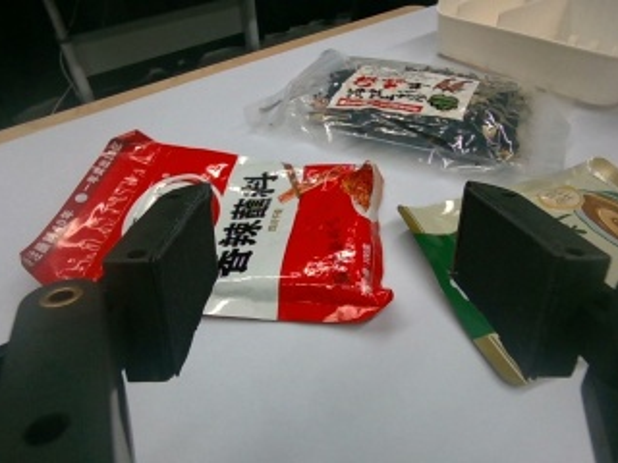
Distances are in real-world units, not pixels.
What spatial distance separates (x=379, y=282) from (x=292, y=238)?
0.199 feet

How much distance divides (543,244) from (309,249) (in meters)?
0.180

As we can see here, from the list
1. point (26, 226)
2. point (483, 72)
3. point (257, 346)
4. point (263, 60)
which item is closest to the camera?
point (257, 346)

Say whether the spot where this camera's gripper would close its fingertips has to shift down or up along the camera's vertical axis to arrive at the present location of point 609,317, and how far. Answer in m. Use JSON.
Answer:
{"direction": "down", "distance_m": 0.019}

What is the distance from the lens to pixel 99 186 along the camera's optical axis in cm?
30.4

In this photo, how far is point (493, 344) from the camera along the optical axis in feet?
0.716

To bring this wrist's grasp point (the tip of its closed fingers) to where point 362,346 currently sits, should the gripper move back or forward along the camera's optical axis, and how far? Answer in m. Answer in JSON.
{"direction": "forward", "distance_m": 0.115}

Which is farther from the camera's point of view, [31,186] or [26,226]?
[31,186]

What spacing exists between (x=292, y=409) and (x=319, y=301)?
0.196ft

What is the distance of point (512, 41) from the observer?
42.1 centimetres

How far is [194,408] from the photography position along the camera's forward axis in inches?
7.91

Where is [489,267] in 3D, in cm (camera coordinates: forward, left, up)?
(9.5, -4.1, -0.8)

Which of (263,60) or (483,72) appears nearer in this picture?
(483,72)

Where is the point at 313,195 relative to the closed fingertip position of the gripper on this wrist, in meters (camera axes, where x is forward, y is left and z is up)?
(0.193, 0.002, 0.021)

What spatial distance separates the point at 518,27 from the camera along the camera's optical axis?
18.05 inches

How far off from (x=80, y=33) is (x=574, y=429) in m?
1.845

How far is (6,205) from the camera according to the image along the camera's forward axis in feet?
1.072

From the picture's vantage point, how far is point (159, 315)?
77mm

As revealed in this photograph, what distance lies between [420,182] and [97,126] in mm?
317

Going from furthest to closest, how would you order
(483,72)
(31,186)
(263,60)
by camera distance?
(263,60), (483,72), (31,186)

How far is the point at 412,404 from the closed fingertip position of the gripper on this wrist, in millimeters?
134

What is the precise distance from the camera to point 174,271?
83 mm

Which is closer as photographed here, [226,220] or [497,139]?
[226,220]

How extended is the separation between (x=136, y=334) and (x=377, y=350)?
0.164 m

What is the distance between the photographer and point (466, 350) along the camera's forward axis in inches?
8.63

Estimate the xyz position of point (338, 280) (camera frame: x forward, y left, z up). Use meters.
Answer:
(0.236, -0.017, -0.028)

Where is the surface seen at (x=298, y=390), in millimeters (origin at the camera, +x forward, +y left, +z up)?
(206, 5, -78)
